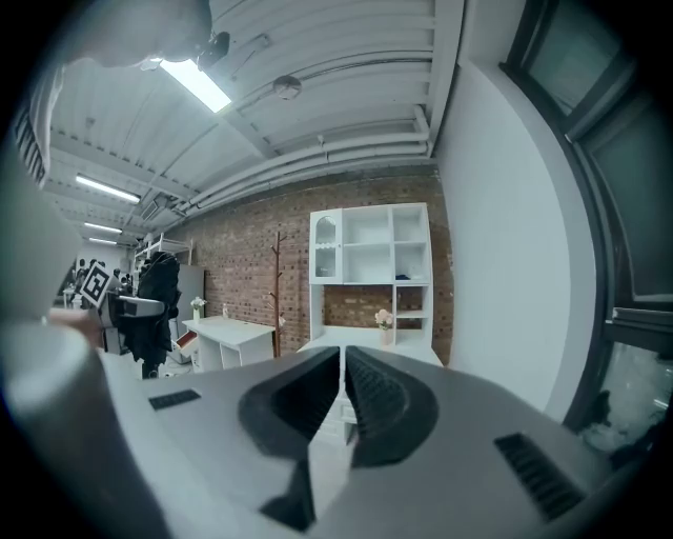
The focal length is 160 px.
- How far does the camera sit from the cabinet near column 368, row 264? Tell me briefly.
- 4.9 ft or so.
- Which sits closer to the camera, the point at column 244, row 316 or the point at column 443, row 355, in this frame? Tell me briefly.
- the point at column 443, row 355
- I need to know: is the point at column 432, row 354 over 5.4 ft from the camera?
- No.
- How far back from the lens is the point at column 423, row 167? Tell me briefly.
- 4.9 ft, roughly.
- In this photo, does the point at column 456, row 215 lie less than 2 ft from the point the shot was taken from?
- No.
- distance the point at column 241, row 188 and the cabinet near column 368, row 264
Tell me briefly.
- roughly 6.5 ft
- What distance separates the point at column 443, row 355 from the point at column 262, row 327? Tell me briefly.
- The distance is about 6.5 ft.
